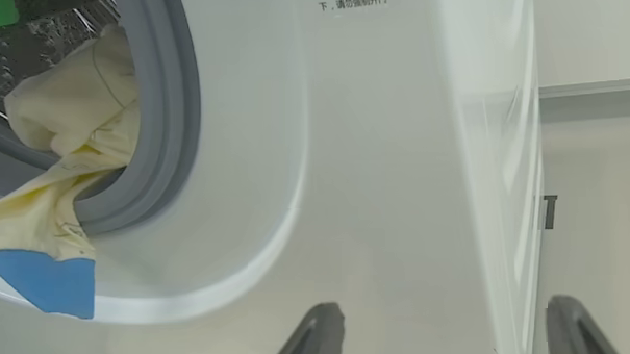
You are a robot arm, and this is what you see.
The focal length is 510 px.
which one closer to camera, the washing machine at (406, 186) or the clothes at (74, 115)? The washing machine.
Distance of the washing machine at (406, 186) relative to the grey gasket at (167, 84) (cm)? 13.8 cm.
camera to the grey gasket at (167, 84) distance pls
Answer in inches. 11.9 in.
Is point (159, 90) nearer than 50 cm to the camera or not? Yes.
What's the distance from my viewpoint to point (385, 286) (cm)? 31.2 cm.
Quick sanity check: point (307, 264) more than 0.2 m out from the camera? Yes.
